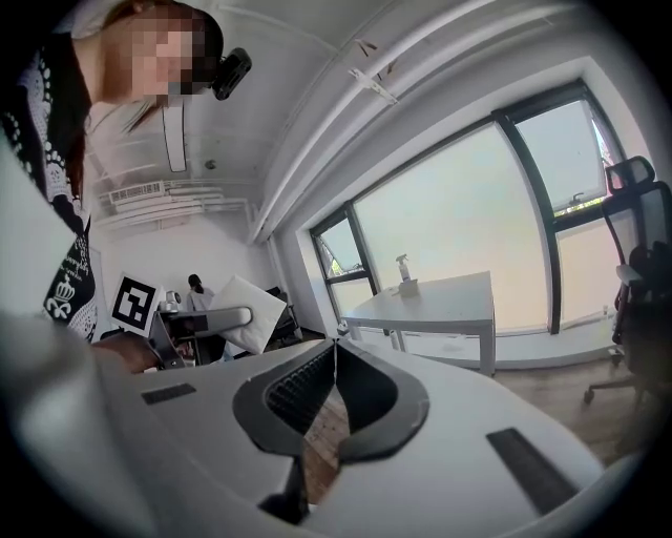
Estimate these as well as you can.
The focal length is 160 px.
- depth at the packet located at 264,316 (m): 0.21
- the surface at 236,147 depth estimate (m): 1.85
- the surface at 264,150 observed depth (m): 2.14
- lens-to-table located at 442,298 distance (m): 0.69
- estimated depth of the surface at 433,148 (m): 1.01
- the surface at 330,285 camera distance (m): 2.48
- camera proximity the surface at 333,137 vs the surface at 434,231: surface at 333,137
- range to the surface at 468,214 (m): 1.02
